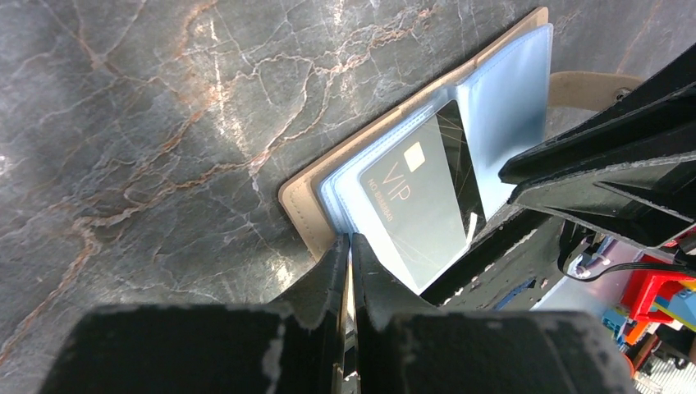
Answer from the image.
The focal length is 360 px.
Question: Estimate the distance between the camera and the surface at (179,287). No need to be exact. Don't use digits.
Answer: Twelve centimetres.

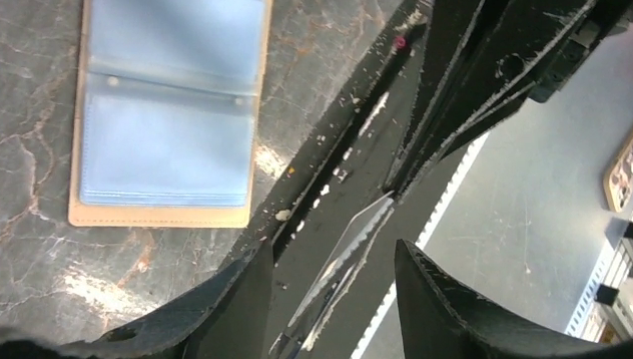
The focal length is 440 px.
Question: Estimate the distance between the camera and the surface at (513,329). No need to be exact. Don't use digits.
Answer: Seven centimetres.

